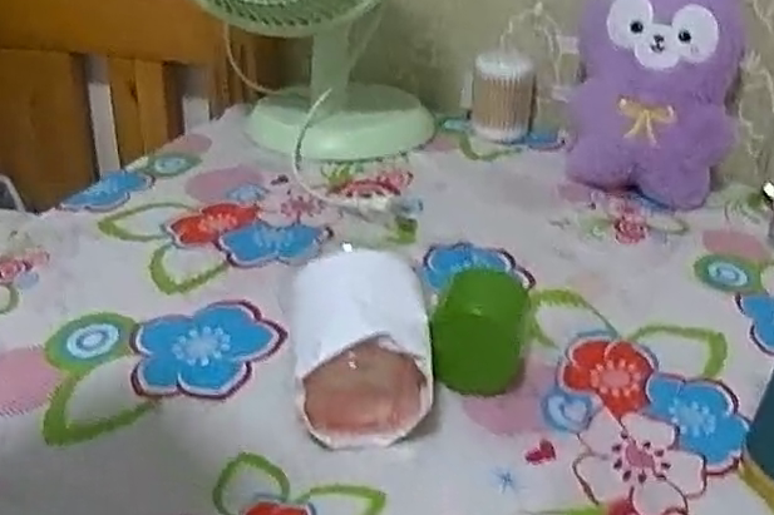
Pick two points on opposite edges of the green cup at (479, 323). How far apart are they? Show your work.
True size ≈ 6.5 cm
Edges: (479, 268), (479, 395)
Size in the image = 395 - 268 = 127 px
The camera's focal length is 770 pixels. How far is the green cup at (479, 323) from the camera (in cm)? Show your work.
Distance from the camera = focal length × true size / size in the image = 770 × 6.5 / 127 = 39.4 cm
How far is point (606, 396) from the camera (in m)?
0.401
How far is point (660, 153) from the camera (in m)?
0.580
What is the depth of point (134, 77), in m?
0.850
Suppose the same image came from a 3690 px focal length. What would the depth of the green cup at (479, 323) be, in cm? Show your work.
Distance from the camera = focal length × true size / size in the image = 3690 × 6.5 / 127 = 188.9 cm
